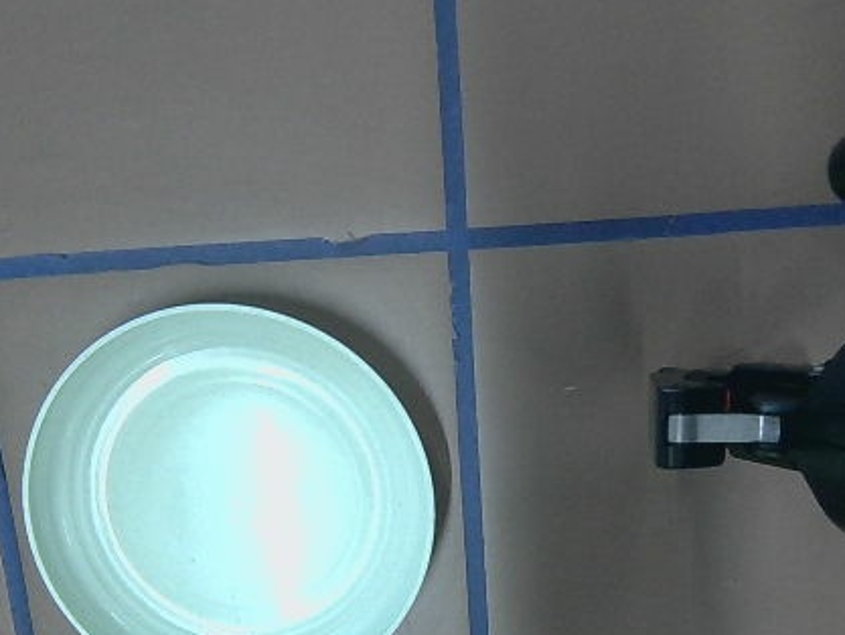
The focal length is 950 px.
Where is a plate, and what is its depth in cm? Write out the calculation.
Position in the image: (229, 489)
Edges: (22, 484), (433, 515)
Apparent size = √((433 − 22)² + (515 − 484)²) = 412 px
Real size ≈ 19.7 cm
Depth = focal length × real size / apparent size = 950 × 19.7 / 412 = 45.4 cm
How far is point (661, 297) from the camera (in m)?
0.446
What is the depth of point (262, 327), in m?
0.437
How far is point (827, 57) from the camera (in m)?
0.419
